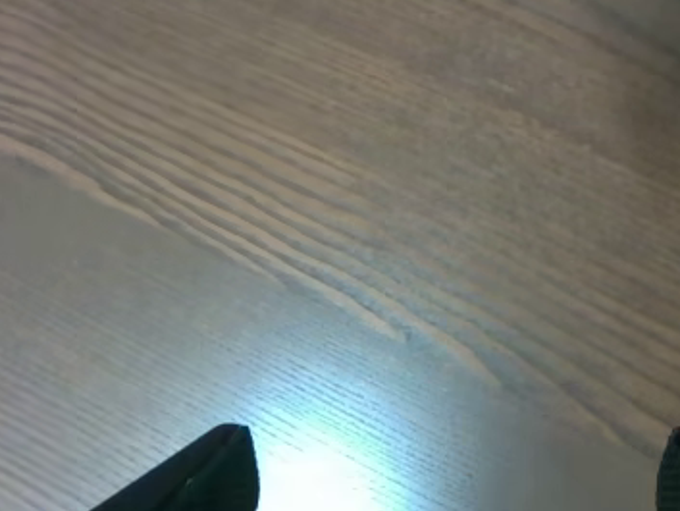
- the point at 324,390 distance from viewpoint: 36.4 centimeters
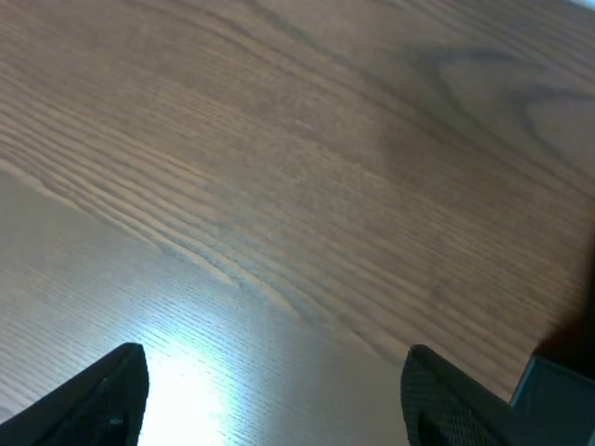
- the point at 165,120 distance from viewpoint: 35.8 centimeters
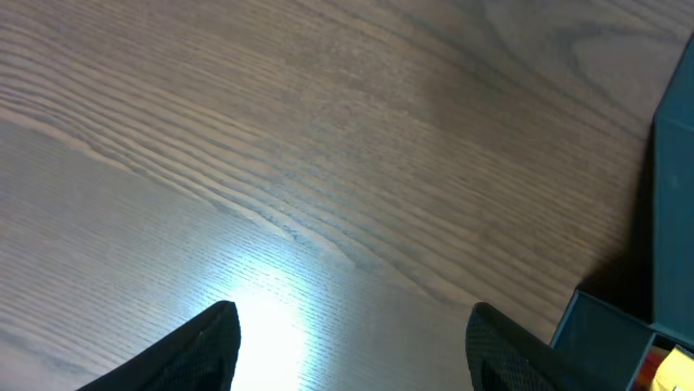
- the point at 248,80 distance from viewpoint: 31.2 centimeters
